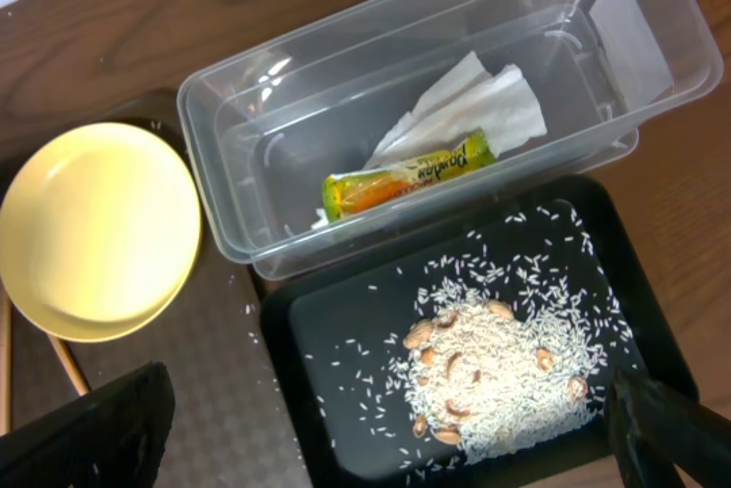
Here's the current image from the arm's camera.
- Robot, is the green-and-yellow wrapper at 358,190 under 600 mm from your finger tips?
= yes
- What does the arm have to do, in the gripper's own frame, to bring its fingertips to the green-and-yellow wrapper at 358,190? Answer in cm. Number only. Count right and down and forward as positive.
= [-2.1, 3.0, 24.4]
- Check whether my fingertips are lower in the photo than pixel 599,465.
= no
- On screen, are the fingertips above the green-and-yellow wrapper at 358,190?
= no
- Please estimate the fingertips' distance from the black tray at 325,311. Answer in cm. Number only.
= 26.6
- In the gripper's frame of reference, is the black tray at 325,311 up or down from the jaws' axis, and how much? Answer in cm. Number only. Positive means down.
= 12.7
